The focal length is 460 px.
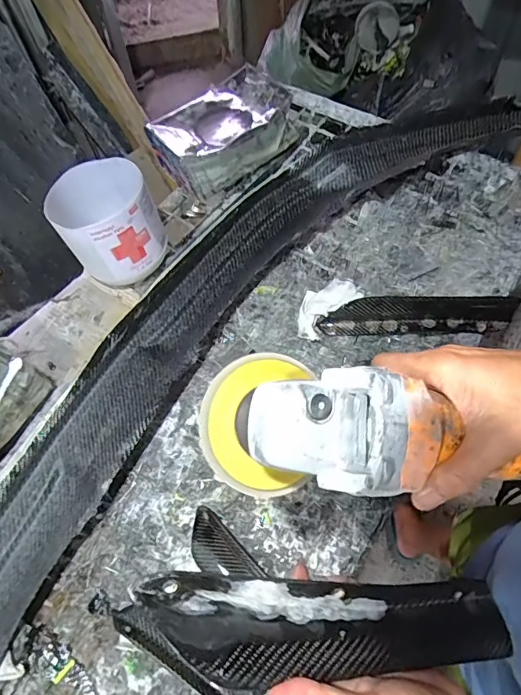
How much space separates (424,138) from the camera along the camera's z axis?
84.1 cm

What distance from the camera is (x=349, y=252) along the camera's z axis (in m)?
0.789

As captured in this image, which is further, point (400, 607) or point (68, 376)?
point (68, 376)

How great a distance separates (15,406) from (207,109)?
24.86 inches

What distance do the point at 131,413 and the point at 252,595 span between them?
40.2 cm

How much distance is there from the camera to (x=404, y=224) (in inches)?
31.53

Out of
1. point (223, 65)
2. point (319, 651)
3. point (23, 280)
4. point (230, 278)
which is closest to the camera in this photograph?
point (319, 651)

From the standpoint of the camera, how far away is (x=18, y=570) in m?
0.564

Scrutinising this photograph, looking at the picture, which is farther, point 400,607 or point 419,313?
point 419,313

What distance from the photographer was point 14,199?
1.337m

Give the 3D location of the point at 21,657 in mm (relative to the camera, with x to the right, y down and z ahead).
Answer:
(-274, 355, 523)

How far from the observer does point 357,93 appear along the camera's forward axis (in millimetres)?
1705

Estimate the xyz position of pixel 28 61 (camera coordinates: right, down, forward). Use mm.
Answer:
(-702, -867, 1384)

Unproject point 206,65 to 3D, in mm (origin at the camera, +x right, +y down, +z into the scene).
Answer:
(-289, -1500, 2436)

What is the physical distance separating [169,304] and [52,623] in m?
0.451

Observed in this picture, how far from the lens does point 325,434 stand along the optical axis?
0.253 metres

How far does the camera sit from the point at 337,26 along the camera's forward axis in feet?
5.763

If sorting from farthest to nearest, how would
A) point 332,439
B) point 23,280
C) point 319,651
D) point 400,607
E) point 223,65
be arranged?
point 223,65 → point 23,280 → point 400,607 → point 319,651 → point 332,439

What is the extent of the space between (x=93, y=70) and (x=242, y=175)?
102.7 cm

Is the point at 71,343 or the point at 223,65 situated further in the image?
the point at 223,65

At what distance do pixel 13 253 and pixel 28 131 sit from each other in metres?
0.351

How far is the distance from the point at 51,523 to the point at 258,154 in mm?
691

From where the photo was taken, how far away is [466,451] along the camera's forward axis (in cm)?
25.5
